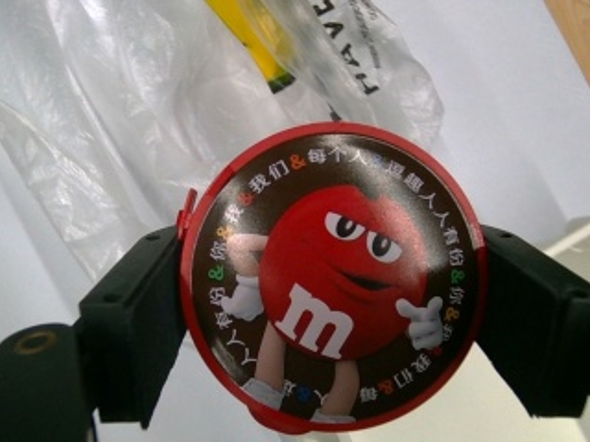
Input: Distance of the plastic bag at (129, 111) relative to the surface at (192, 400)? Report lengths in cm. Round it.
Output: About 19 centimeters.
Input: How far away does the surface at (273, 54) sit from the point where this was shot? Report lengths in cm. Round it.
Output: It's roughly 27 centimeters from the lens.
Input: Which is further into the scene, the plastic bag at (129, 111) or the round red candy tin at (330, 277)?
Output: My answer is the plastic bag.
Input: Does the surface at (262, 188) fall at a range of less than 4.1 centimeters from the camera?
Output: nope
